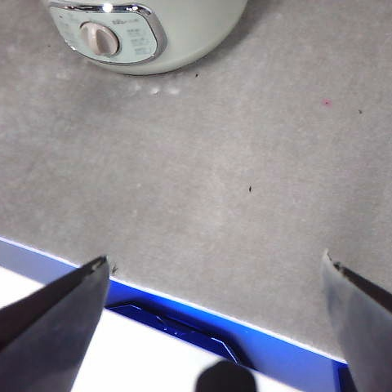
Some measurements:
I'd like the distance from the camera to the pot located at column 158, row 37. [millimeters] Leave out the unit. 372
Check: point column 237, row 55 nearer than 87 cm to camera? yes
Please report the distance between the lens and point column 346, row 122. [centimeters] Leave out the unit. 38.8
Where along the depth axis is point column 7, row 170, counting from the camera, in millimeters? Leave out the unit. 446
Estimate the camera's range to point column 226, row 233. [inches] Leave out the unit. 14.6
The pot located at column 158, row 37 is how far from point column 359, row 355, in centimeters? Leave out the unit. 34.8
